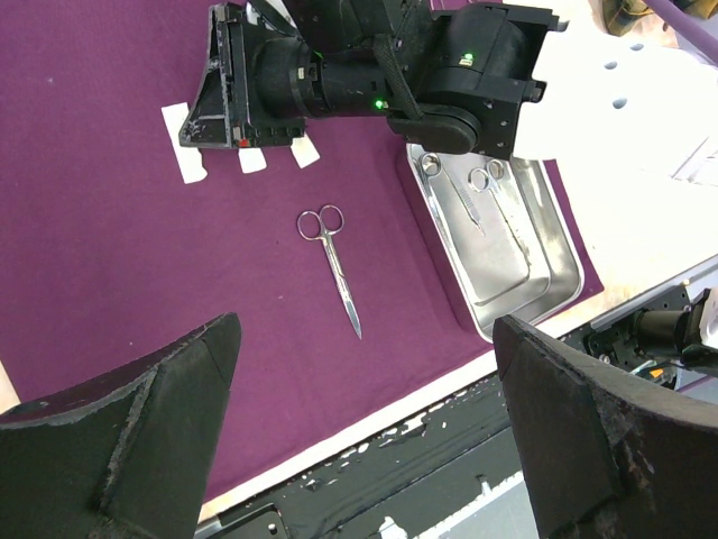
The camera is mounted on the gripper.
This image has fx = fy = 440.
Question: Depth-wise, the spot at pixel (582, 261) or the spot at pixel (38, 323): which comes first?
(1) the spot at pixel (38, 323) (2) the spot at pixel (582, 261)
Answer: 1

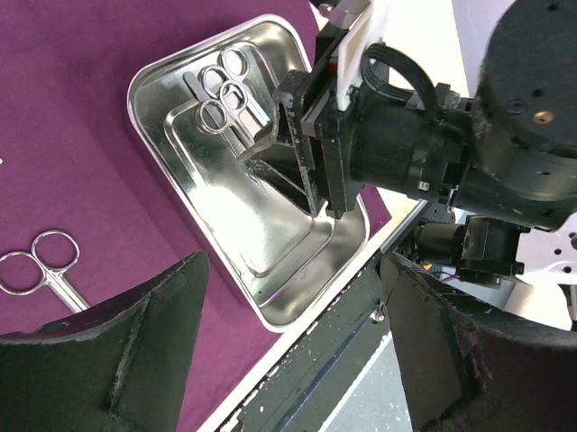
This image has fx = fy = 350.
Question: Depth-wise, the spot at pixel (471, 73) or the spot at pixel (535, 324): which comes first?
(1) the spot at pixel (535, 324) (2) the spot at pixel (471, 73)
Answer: 1

